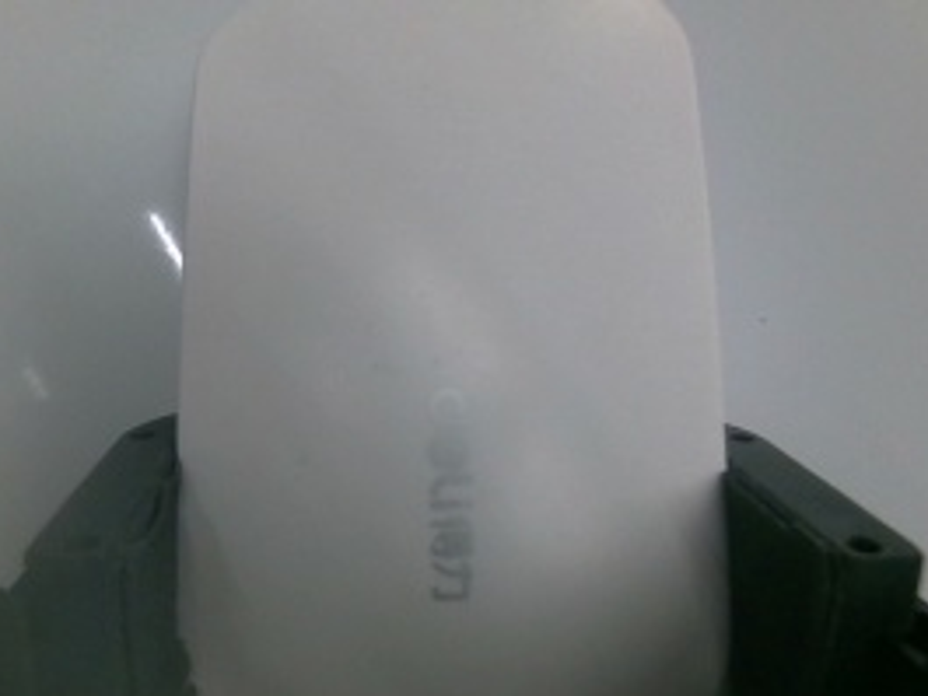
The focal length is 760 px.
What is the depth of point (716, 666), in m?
0.08
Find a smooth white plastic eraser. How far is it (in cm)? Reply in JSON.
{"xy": [453, 424], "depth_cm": 8.2}
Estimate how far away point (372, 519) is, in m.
0.08
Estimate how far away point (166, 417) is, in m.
0.11
